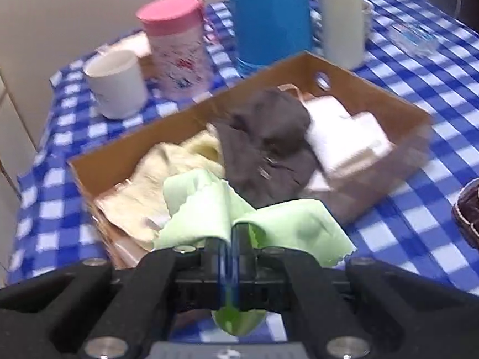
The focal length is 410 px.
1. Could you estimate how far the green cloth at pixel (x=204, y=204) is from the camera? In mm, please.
154mm
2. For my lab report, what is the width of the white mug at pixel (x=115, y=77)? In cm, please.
7.5cm
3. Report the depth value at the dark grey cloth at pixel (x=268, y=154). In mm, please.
402mm
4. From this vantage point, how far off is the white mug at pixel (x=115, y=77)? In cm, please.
55.9cm
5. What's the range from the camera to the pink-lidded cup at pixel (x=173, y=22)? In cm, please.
55.1cm
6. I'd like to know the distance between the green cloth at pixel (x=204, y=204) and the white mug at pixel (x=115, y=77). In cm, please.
44.3cm
